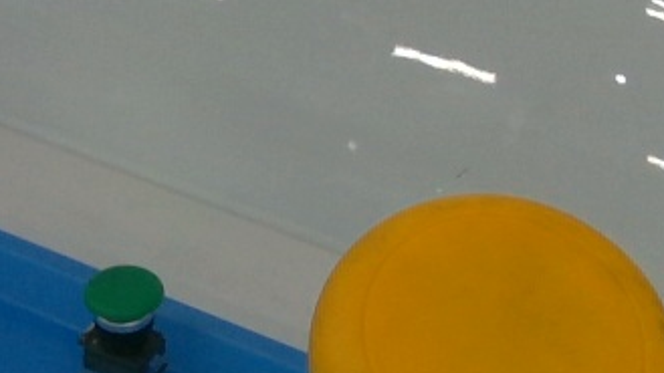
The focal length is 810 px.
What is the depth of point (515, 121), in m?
0.55
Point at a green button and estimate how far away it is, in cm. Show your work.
Position in the image: (126, 293)
Endpoints: (85, 296), (162, 296)
Apparent span = 162 − 85 = 77 px
Real span ≈ 3.6 cm
Depth = focal length × real span / apparent span = 810 × 3.6 / 77 = 37.9 cm
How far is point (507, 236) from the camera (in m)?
0.08
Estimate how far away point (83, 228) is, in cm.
54.5
